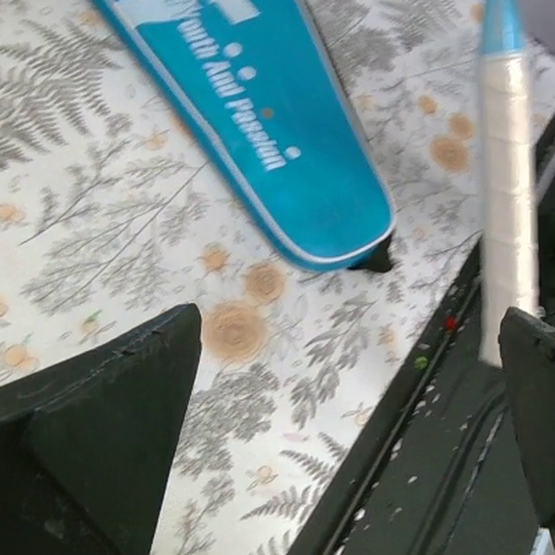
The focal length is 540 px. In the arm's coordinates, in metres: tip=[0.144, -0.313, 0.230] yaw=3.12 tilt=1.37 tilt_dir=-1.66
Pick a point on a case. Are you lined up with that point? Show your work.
Case: pixel (214, 80)
Where the gripper would land if lowered straight down: (226, 437)
Offset right in the image ≈ -0.046 m
Offset up in the image ≈ 0.256 m
Image right, in the arm's axes = (cos(yaw), sin(yaw)) = (cos(3.12), sin(3.12)) = (-1.000, 0.022)
Image up, in the arm's axes = (-sin(yaw), cos(yaw)) = (-0.022, -1.000)
Move = offset right * image right + offset up * image up = -0.046 * (-1.000, 0.022) + 0.256 * (-0.022, -1.000) = (0.040, -0.257) m
Goal = tip + move = (0.144, -0.313) + (0.040, -0.257) = (0.184, -0.570) m
Length of the move = sqrt(0.040^2 + (-0.257)^2) = 0.260 m
Lined up (within 0.02 m)? 0.260 >= 0.02, so no
